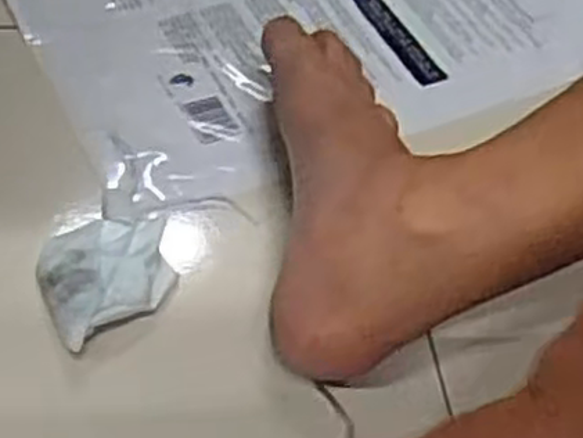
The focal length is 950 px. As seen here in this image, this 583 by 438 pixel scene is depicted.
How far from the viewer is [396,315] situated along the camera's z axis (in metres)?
0.45

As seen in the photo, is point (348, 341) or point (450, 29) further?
point (450, 29)

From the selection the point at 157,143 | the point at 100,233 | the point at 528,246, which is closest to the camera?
the point at 528,246

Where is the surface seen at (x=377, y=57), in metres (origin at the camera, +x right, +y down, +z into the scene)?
(0.052, -0.102, 0.636)

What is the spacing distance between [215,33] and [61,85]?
0.11 metres

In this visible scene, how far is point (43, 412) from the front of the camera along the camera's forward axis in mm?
450

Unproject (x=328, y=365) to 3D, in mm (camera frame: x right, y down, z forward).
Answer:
(17, 69, 455)

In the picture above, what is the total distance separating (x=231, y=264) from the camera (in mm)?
521

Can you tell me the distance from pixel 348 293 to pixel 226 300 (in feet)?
0.27

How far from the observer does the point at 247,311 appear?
507 millimetres

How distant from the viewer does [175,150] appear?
556mm

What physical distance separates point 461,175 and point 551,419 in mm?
119

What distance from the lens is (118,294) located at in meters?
0.47

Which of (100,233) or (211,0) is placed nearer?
(100,233)

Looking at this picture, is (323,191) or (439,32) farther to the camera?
(439,32)

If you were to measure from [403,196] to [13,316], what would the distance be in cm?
20.1

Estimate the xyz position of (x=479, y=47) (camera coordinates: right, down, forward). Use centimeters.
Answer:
(11.8, -10.9, 65.5)

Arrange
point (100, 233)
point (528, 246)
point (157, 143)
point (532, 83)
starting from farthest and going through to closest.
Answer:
point (532, 83)
point (157, 143)
point (100, 233)
point (528, 246)

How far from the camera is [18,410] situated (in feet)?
1.47

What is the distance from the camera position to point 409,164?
469mm

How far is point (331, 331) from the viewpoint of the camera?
45.1 cm

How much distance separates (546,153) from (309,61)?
0.15m

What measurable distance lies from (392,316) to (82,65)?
25.4 centimetres
